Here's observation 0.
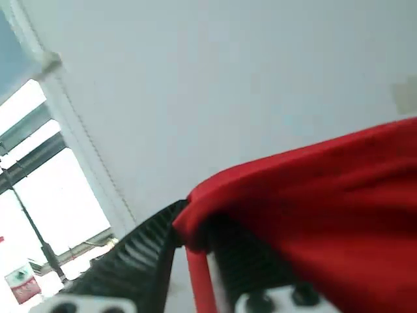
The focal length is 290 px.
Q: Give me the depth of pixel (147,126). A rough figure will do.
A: Roughly 546 mm
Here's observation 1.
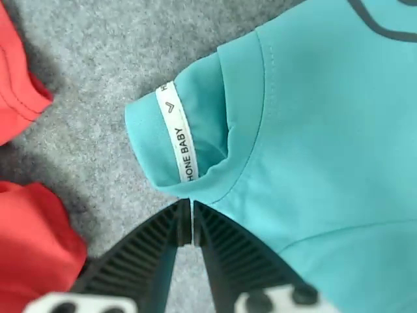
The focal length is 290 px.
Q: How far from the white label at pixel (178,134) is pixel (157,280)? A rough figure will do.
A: Roughly 79 mm
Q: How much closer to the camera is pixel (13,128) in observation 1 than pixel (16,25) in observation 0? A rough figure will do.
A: 396 mm
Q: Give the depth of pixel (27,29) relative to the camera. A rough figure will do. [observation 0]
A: Roughly 557 mm
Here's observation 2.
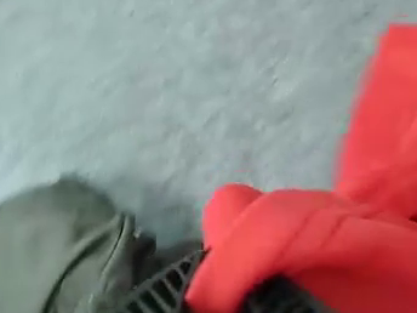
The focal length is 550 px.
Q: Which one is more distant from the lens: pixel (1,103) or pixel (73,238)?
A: Pixel (1,103)
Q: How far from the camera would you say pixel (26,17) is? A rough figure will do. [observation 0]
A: Roughly 558 mm
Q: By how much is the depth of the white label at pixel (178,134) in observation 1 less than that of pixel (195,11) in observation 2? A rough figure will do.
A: 268 mm
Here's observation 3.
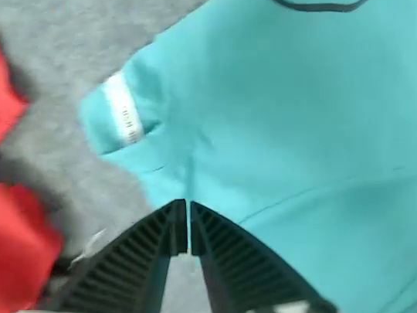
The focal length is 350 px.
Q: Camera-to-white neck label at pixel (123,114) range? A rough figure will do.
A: Roughly 201 mm
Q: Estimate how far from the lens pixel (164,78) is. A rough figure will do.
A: Roughly 205 mm
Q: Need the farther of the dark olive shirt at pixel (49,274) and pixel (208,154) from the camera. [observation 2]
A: Pixel (208,154)
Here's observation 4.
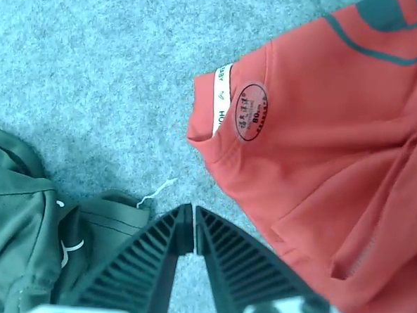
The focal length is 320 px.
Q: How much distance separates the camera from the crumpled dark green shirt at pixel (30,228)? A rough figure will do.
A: Roughly 175 mm
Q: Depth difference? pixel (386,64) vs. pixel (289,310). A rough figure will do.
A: Roughly 115 mm
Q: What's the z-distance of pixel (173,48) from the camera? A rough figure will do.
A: Roughly 233 mm
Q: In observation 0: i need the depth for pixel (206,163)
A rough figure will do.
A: Roughly 537 mm
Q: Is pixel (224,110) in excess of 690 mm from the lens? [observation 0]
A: No
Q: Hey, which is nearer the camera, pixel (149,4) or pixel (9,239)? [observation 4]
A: Pixel (9,239)
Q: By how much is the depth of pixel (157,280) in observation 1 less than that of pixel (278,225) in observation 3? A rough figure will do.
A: 116 mm
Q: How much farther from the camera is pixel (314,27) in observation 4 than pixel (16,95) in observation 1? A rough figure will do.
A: 35 mm
